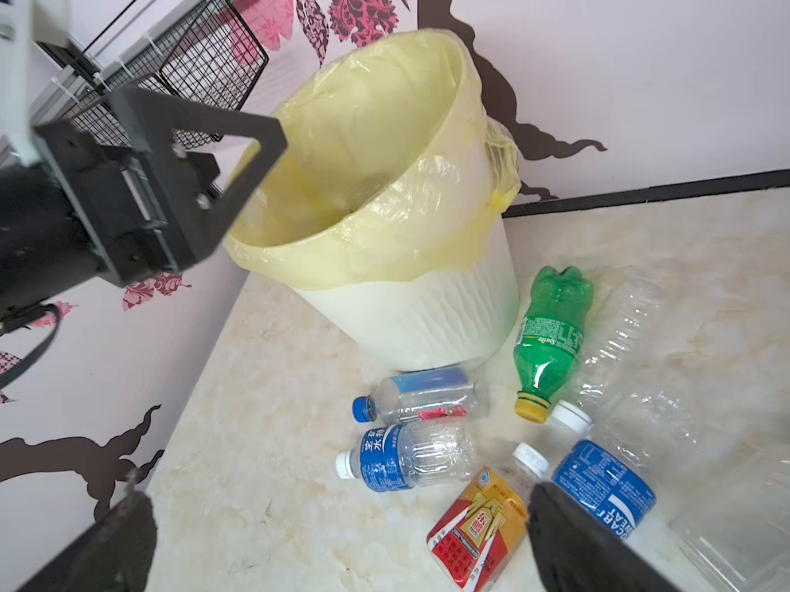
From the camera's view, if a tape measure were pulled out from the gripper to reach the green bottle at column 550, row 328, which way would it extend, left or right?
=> right
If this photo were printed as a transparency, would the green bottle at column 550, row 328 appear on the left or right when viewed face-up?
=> right
